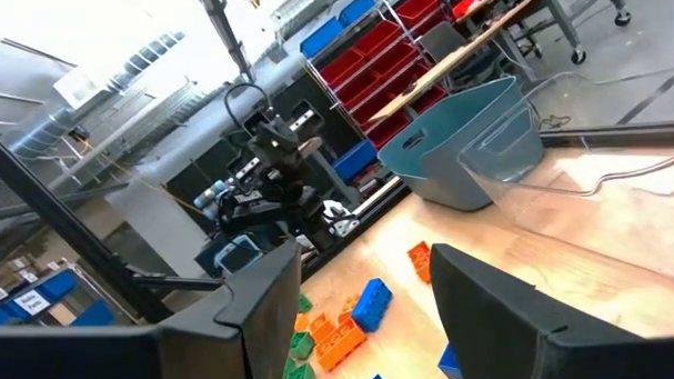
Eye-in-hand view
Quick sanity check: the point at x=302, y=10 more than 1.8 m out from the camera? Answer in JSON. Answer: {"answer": true}
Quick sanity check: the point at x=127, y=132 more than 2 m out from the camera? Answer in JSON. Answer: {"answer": true}
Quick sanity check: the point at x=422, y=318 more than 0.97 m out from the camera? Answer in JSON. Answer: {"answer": false}
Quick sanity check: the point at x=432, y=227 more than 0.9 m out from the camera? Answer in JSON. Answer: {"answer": false}
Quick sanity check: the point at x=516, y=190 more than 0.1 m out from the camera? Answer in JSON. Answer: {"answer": true}
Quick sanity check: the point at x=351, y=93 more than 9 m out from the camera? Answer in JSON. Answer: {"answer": false}
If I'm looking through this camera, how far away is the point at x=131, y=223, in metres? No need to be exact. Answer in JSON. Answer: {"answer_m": 4.8}
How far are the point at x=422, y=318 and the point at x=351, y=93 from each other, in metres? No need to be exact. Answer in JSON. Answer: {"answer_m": 4.2}
